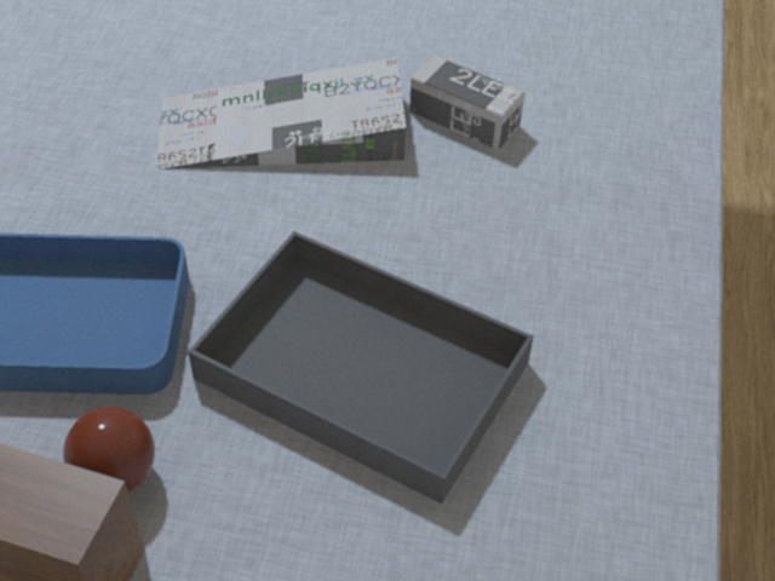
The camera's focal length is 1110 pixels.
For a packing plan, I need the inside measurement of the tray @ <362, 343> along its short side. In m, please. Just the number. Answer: 0.09
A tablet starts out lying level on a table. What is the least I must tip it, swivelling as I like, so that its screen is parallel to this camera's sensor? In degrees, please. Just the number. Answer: 41
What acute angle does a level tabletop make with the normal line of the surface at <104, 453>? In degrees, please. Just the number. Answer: 55
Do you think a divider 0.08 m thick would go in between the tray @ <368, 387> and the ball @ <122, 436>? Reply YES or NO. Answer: NO.
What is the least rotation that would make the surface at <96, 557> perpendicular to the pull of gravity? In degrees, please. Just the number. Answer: 90
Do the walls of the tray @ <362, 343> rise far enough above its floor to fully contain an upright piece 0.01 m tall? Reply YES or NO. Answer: YES.
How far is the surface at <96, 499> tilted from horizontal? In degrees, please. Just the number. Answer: 0
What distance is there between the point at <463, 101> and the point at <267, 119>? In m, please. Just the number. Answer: 0.12
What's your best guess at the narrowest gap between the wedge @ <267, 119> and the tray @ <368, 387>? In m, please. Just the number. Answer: 0.07
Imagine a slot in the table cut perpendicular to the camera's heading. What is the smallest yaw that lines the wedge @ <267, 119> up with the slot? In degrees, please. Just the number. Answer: 4
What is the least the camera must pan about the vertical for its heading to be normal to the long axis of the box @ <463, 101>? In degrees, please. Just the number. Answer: 33
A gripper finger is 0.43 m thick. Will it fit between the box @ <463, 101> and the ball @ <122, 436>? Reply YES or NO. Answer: NO.
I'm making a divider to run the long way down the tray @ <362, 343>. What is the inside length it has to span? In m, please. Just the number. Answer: 0.13
